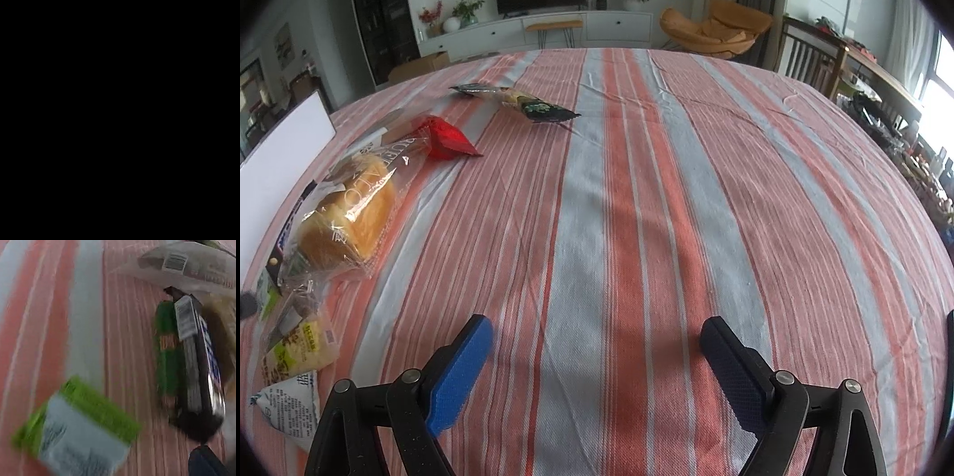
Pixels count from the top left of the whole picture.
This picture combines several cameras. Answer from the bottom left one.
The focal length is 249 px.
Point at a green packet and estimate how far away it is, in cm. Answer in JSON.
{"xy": [79, 445], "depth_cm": 13.7}
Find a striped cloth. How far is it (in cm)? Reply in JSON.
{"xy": [38, 301], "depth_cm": 20.9}
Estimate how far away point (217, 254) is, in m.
0.208
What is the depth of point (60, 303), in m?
0.210
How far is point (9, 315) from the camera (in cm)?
19.7
